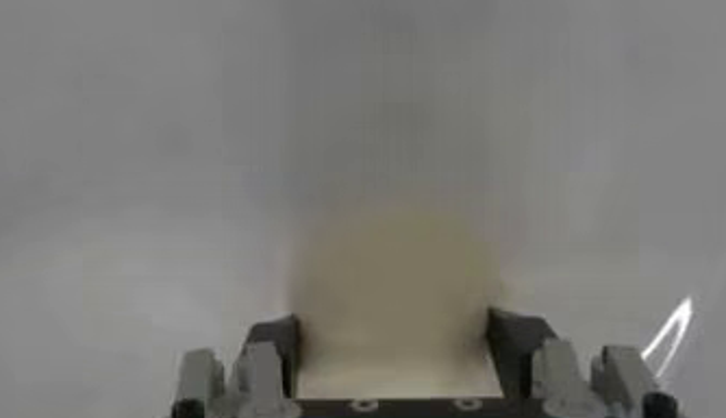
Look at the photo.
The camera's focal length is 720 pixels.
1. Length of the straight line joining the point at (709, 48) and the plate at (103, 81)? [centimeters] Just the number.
21.8
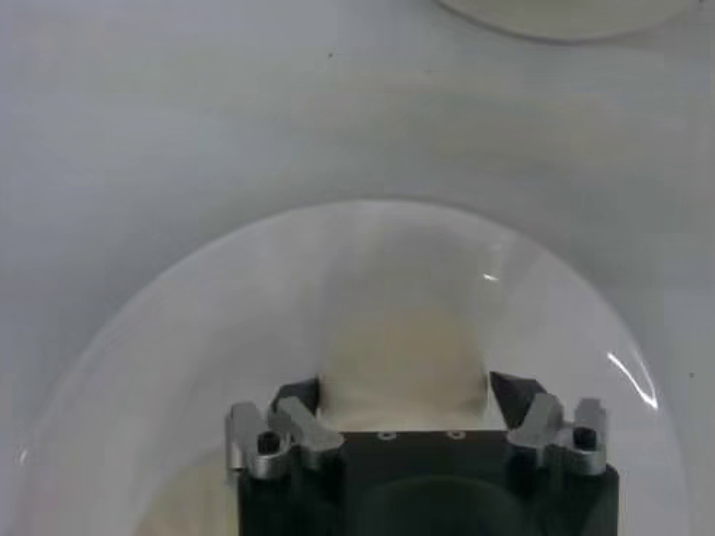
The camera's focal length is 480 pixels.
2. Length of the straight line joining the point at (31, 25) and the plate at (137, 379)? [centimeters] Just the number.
17.2
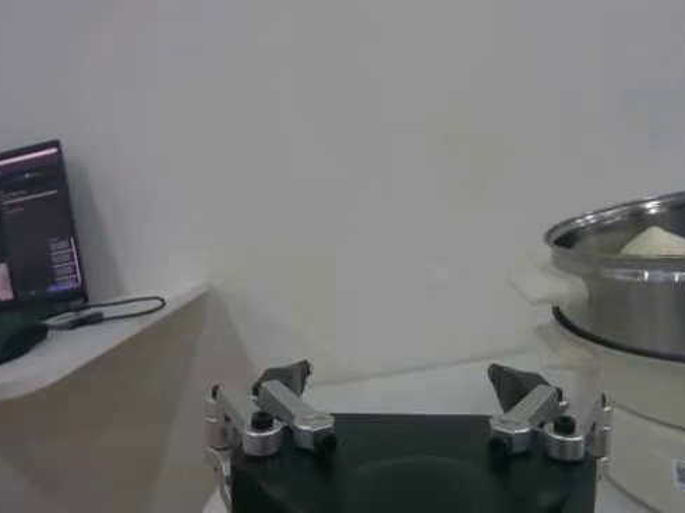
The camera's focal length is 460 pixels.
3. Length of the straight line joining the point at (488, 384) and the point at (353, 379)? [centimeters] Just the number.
21.7
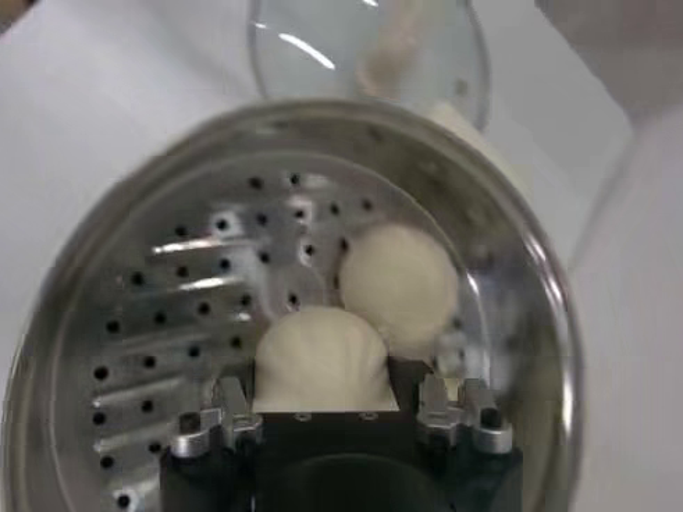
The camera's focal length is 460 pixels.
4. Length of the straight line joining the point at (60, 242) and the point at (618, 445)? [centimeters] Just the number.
52.5
